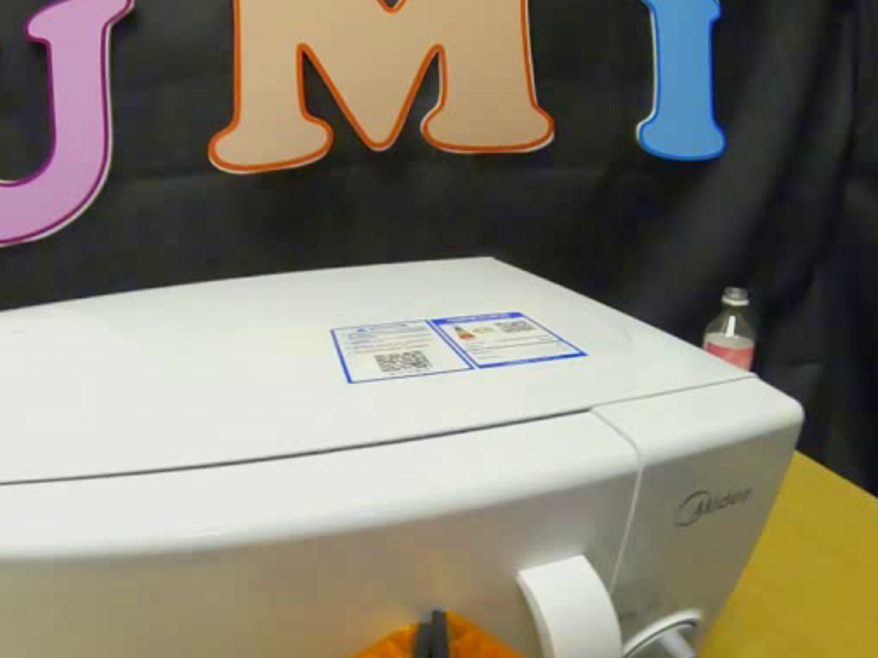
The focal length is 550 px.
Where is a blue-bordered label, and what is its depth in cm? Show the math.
Pixel: (465, 335)
Edges: (339, 356), (555, 333)
Apparent size = sqrt((555 - 339)^2 + (356 - 333)^2) = 217 px
Physical size ≈ 8.0 cm
Depth = focal length * physical size / apparent size = 550 * 8.0 / 217 = 20.3 cm
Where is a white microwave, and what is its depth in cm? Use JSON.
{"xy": [207, 511], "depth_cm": 10.7}
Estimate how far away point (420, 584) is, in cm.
12.1
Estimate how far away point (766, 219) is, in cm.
61.6
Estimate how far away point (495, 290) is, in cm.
26.3
